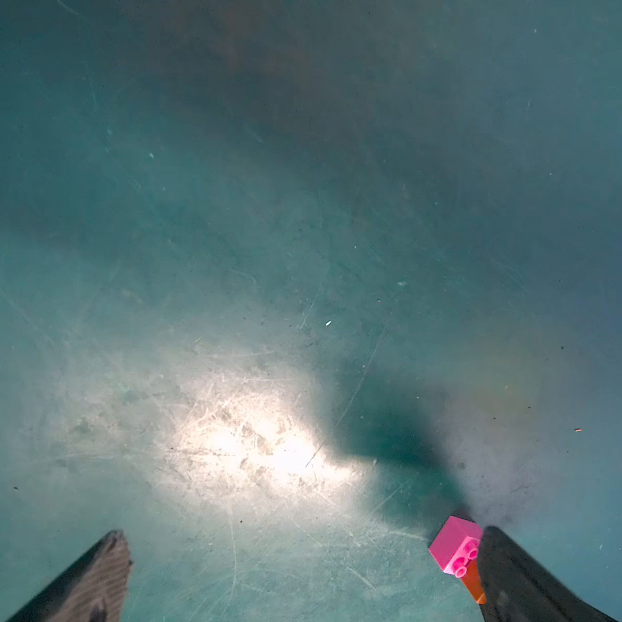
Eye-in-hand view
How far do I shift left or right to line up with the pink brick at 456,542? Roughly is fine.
About 11 centimeters right.
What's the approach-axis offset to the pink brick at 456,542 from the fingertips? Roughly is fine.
Around 10 centimeters forward.
